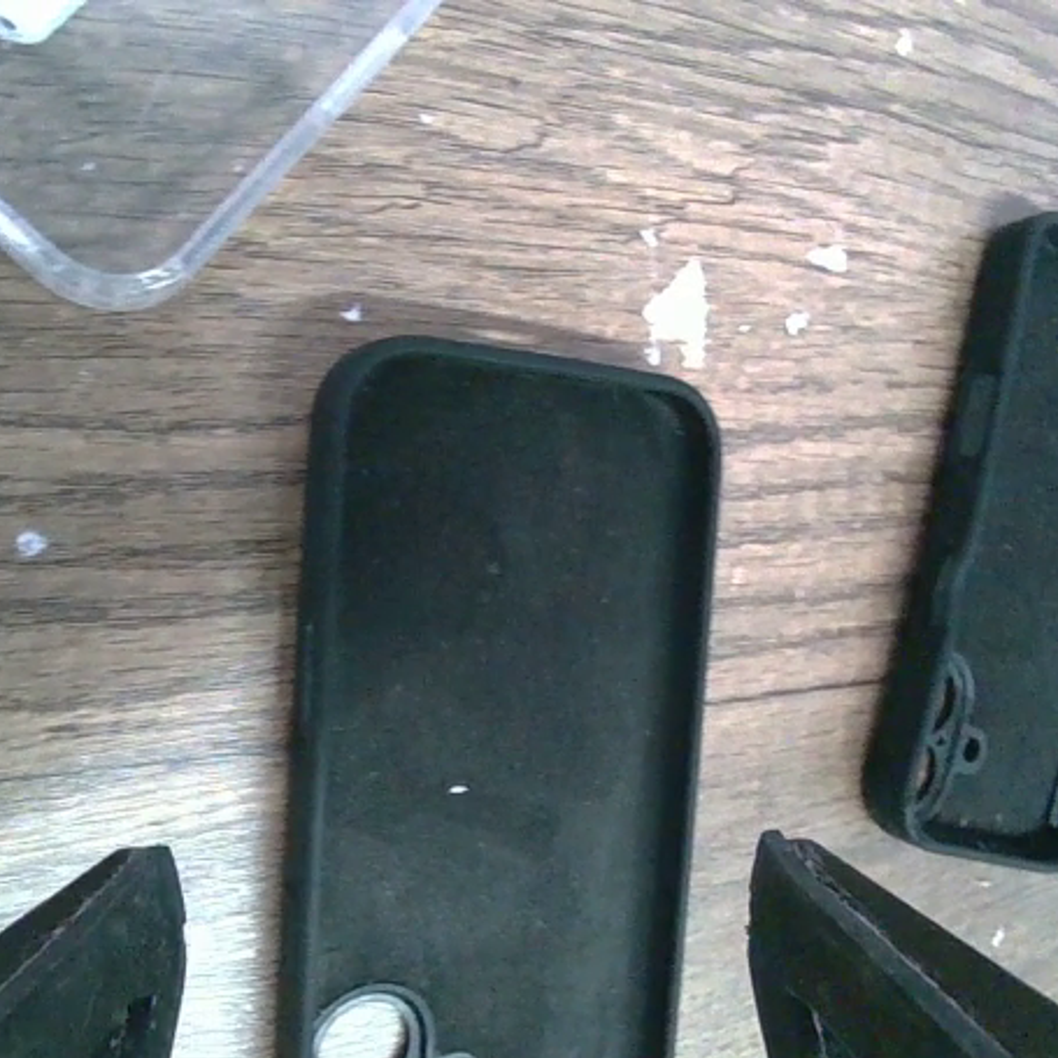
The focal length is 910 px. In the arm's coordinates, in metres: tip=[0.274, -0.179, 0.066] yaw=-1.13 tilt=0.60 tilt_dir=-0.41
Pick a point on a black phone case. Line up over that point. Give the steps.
Black phone case: at (1021, 628)
Spot straight below the gripper: (308, 772)
Gap right in the image ≈ 0.181 m
Gap up in the image ≈ 0.011 m
Image right, in the arm's axes = (cos(yaw), sin(yaw)) = (cos(-1.13), sin(-1.13)) = (0.427, -0.904)
Image up, in the arm's axes = (-sin(yaw), cos(yaw)) = (0.904, 0.427)
Move = gap right × image right + gap up × image up = 0.181 × (0.427, -0.904) + 0.011 × (0.904, 0.427) = (0.087, -0.159) m
Goal = tip + move = (0.274, -0.179) + (0.087, -0.159) = (0.361, -0.338) m
Length of the move = √(0.087² + (-0.159)²) = 0.181 m
Lined up before moving (within 0.02 m)? 0.181 ≥ 0.02, so no
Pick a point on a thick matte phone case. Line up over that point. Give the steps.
Thick matte phone case: at (510, 556)
Spot straight below the gripper: (308, 772)
Gap right in the image ≈ 0.038 m
Gap up in the image ≈ 0.033 m
Image right, in the arm's axes = (cos(yaw), sin(yaw)) = (cos(-1.13), sin(-1.13)) = (0.427, -0.904)
Image up, in the arm's axes = (-sin(yaw), cos(yaw)) = (0.904, 0.427)
Move = gap right × image right + gap up × image up = 0.038 × (0.427, -0.904) + 0.033 × (0.904, 0.427) = (0.046, -0.020) m
Goal = tip + move = (0.274, -0.179) + (0.046, -0.020) = (0.320, -0.199) m
Length of the move = √(0.046² + (-0.020)²) = 0.050 m
Lined up before moving (within 0.02 m)? 0.050 ≥ 0.02, so no
